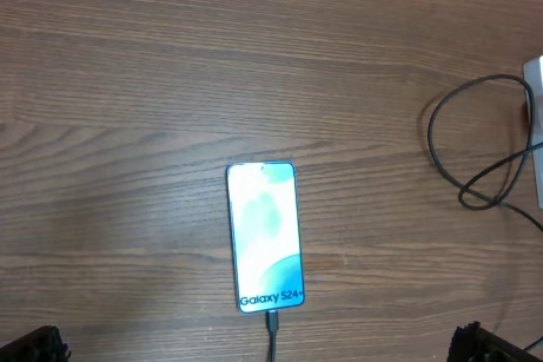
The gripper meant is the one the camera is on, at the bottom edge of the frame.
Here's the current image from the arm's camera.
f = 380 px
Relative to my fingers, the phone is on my right.
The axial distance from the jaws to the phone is 27.6 centimeters.
